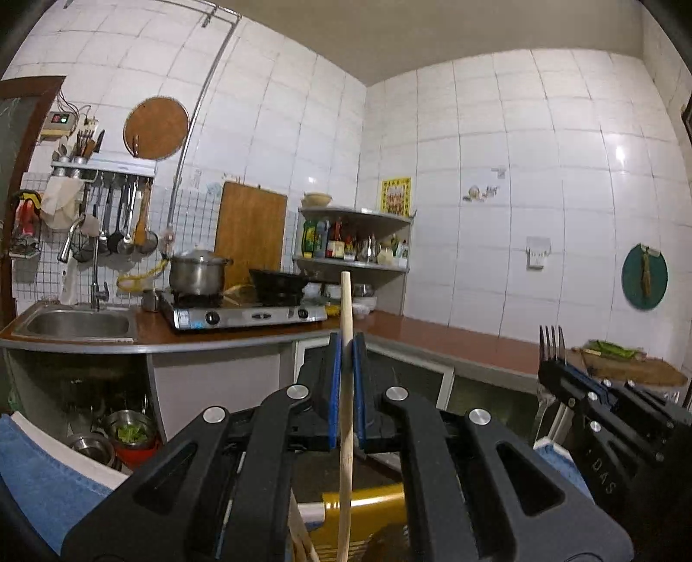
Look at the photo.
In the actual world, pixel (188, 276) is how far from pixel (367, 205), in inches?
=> 56.6in
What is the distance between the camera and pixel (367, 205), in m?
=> 1.985m
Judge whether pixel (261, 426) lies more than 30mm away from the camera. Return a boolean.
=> true
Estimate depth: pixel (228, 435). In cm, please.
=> 6.3cm
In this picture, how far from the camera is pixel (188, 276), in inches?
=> 35.1in
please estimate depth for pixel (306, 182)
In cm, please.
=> 171.3cm
